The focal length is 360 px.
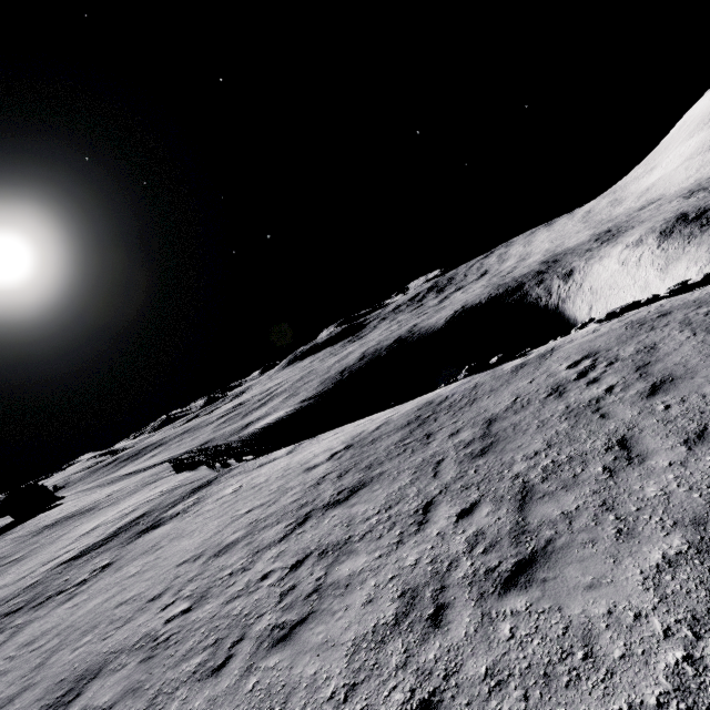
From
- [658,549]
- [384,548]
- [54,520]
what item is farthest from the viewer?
[54,520]

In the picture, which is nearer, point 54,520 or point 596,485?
point 596,485

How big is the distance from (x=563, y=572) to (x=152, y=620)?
975 centimetres

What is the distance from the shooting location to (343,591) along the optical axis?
667cm

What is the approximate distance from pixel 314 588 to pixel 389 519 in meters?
2.14

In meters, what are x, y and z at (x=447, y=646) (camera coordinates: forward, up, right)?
(4.71, -3.86, 1.23)

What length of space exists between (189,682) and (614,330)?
1596 centimetres

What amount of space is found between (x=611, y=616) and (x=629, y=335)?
10.8 meters

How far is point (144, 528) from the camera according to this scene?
1825 centimetres

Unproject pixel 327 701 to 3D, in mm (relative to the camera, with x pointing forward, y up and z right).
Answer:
(4770, -4658, -365)

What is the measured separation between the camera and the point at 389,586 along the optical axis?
624 cm

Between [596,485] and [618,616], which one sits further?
[596,485]

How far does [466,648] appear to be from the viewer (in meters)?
4.57

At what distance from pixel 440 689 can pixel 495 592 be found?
1.45 m

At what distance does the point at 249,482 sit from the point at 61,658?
850 cm

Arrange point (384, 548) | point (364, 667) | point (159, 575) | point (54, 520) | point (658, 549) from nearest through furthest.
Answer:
1. point (658, 549)
2. point (364, 667)
3. point (384, 548)
4. point (159, 575)
5. point (54, 520)

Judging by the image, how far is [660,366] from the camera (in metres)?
9.04

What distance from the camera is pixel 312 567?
7898 mm

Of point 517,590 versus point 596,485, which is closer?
point 517,590

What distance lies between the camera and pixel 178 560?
1199 cm

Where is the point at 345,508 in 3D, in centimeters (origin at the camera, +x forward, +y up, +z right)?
(980, -424, -26)

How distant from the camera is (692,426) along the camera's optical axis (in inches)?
254

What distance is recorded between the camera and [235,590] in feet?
27.9
